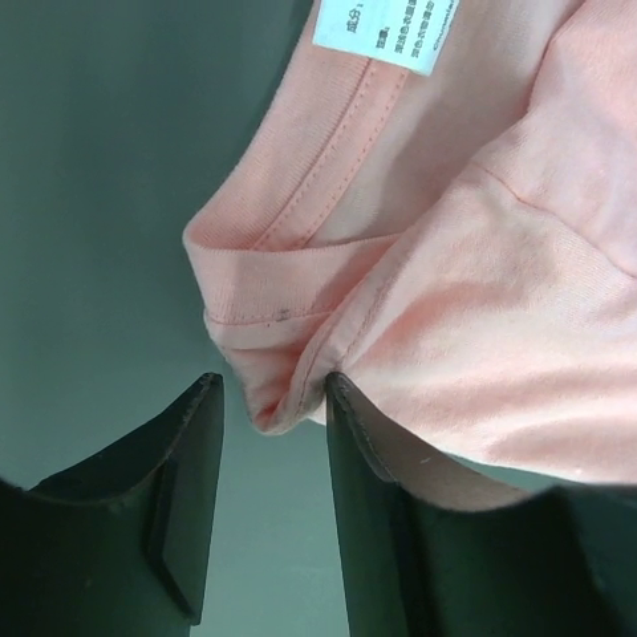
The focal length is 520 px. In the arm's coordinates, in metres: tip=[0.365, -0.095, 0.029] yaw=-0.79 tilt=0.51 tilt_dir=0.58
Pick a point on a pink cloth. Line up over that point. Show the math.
Pink cloth: pixel (458, 238)
Spot straight below the gripper: (271, 380)
Gap right in the image: about 0.049 m
Gap up in the image: about 0.043 m
Image right, in the arm's axes = (cos(yaw), sin(yaw)) = (cos(-0.79), sin(-0.79)) = (0.704, -0.710)
Image up, in the arm's axes = (-sin(yaw), cos(yaw)) = (0.710, 0.704)
Move = gap right * image right + gap up * image up = 0.049 * (0.704, -0.710) + 0.043 * (0.710, 0.704) = (0.065, -0.005) m
Target = tip + move = (0.365, -0.095) + (0.065, -0.005) = (0.430, -0.100) m
Length of the move = sqrt(0.065^2 + (-0.005)^2) = 0.065 m
Lined up already (within 0.02 m)? 0.065 >= 0.02, so no
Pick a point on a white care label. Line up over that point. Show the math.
White care label: pixel (397, 32)
Spot straight below the gripper: (271, 380)
Gap right in the image: about 0.029 m
Gap up in the image: about 0.091 m
Image right, in the arm's axes = (cos(yaw), sin(yaw)) = (cos(-0.79), sin(-0.79)) = (0.704, -0.710)
Image up, in the arm's axes = (-sin(yaw), cos(yaw)) = (0.710, 0.704)
Move = gap right * image right + gap up * image up = 0.029 * (0.704, -0.710) + 0.091 * (0.710, 0.704) = (0.085, 0.043) m
Target = tip + move = (0.365, -0.095) + (0.085, 0.043) = (0.450, -0.052) m
Length of the move = sqrt(0.085^2 + 0.043^2) = 0.095 m
Lined up already (within 0.02 m)? 0.095 >= 0.02, so no
